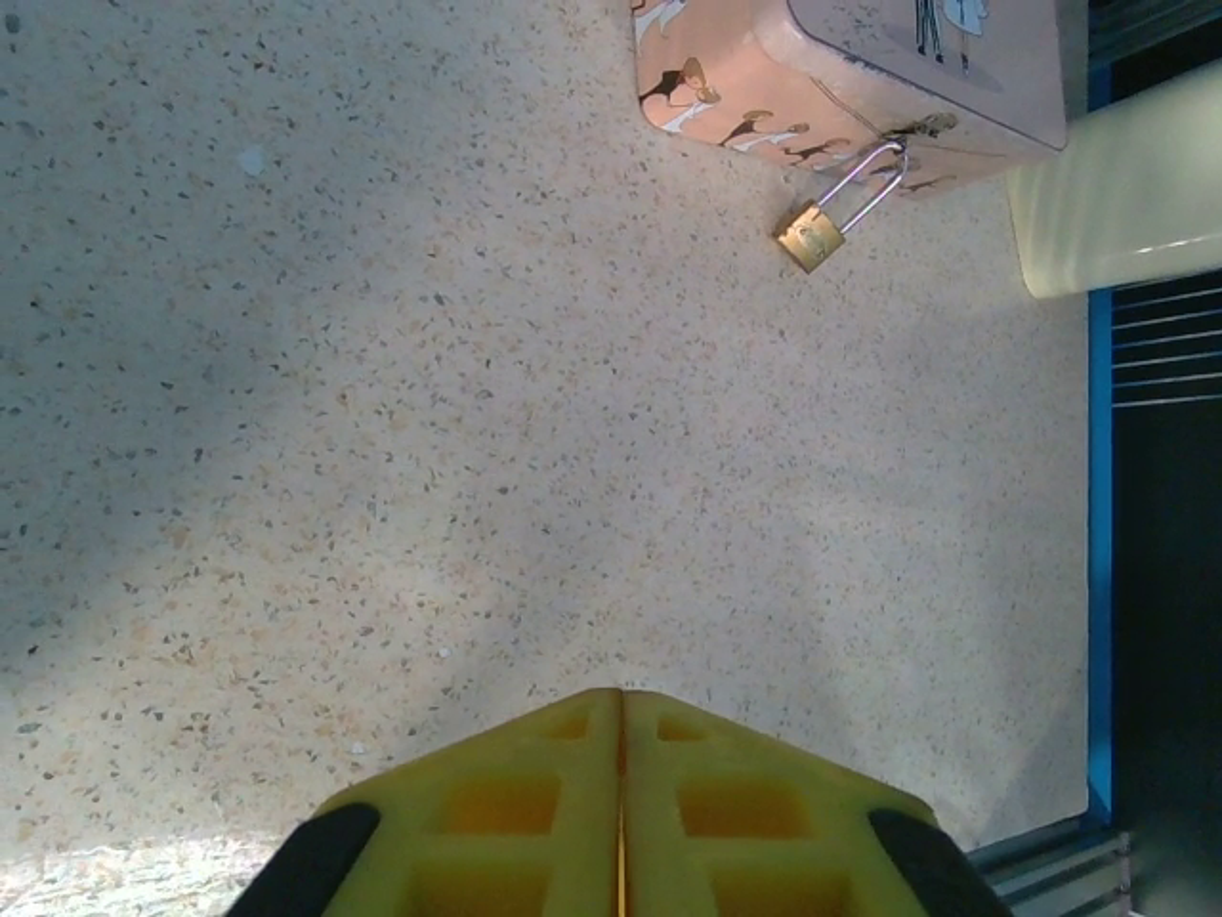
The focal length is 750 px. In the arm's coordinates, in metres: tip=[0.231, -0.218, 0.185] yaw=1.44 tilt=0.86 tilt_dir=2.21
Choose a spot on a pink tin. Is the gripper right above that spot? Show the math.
Pink tin: at (860, 77)
Spot straight below the gripper: (264, 602)
Error right in the image ≈ 0.197 m
Error up in the image ≈ 0.204 m
Image right, in the arm's axes = (cos(yaw), sin(yaw)) = (cos(1.44), sin(1.44)) = (0.130, 0.991)
Image up, in the arm's axes = (-sin(yaw), cos(yaw)) = (-0.991, 0.130)
Move = error right * image right + error up * image up = 0.197 * (0.130, 0.991) + 0.204 * (-0.991, 0.130) = (-0.177, 0.222) m
New position = tip + move = (0.231, -0.218) + (-0.177, 0.222) = (0.054, 0.004) m
Distance to move = sqrt((-0.177)^2 + 0.222^2) = 0.284 m
Lined up (within 0.02 m)? 0.284 >= 0.02, so no
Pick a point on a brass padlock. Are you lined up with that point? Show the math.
Brass padlock: at (812, 235)
Spot straight below the gripper: (264, 602)
Error right in the image ≈ 0.247 m
Error up in the image ≈ 0.169 m
Image right, in the arm's axes = (cos(yaw), sin(yaw)) = (cos(1.44), sin(1.44)) = (0.130, 0.991)
Image up, in the arm's axes = (-sin(yaw), cos(yaw)) = (-0.991, 0.130)
Move = error right * image right + error up * image up = 0.247 * (0.130, 0.991) + 0.169 * (-0.991, 0.130) = (-0.135, 0.267) m
New position = tip + move = (0.231, -0.218) + (-0.135, 0.267) = (0.096, 0.049) m
Distance to move = sqrt((-0.135)^2 + 0.267^2) = 0.299 m
Lined up (within 0.02 m)? 0.299 >= 0.02, so no
